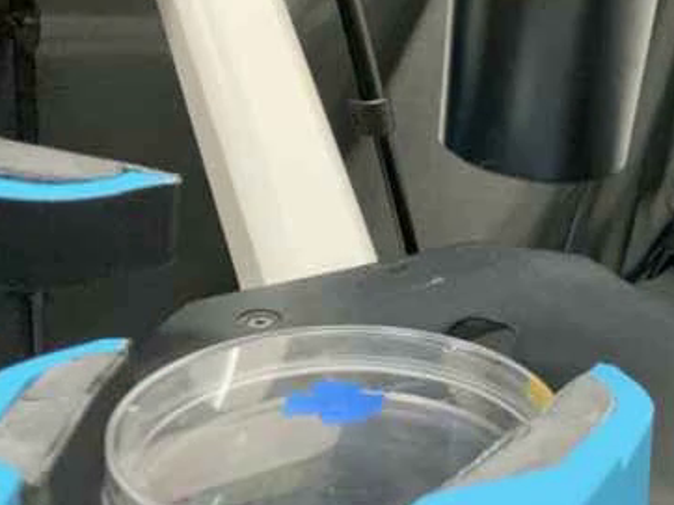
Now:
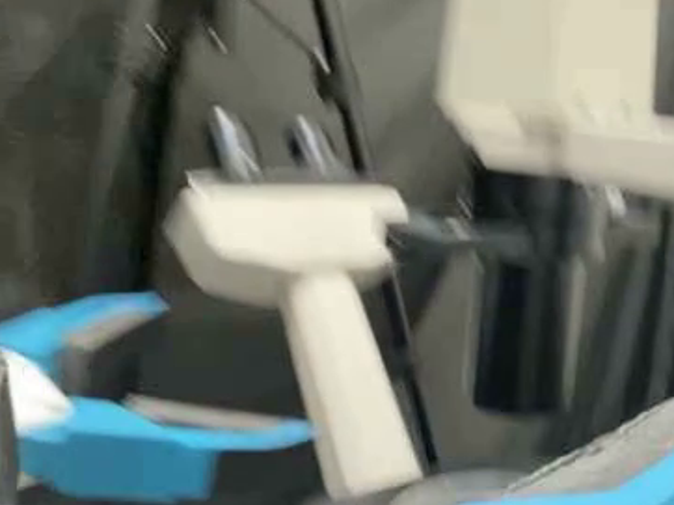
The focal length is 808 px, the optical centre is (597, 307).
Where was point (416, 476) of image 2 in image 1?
[368, 263]
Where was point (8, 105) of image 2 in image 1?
out of view
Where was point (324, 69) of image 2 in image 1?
out of view
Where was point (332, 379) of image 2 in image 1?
[228, 98]
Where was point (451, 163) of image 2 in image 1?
out of view
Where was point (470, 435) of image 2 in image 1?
[455, 209]
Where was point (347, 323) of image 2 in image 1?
[253, 9]
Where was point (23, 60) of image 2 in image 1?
out of view
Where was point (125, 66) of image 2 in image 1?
out of view
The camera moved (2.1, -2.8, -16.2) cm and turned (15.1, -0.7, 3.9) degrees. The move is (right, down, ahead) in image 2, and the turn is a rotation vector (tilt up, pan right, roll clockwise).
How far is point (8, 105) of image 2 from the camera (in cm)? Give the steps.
Same point in image 1: out of view, so can't triangulate
Depth by eye ≈ 64.1 cm
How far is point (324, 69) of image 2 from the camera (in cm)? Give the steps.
Same point in image 1: out of view, so can't triangulate
Depth by eye ≈ 72.6 cm
